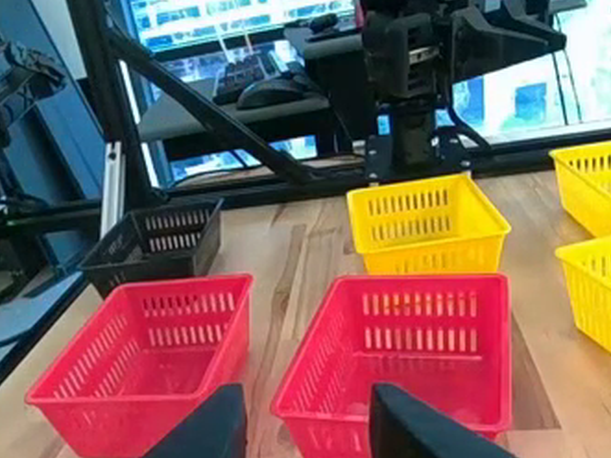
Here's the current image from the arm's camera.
Operator: Tell me: left or right, which way does the red basket located at (157, 349) have to move in this photo to be in line with the gripper?
Robot: right
Operator: Is 20 cm forward too far, in the sense that the gripper's fingertips would go past the red basket located at (157, 349)? True or false?
Robot: false
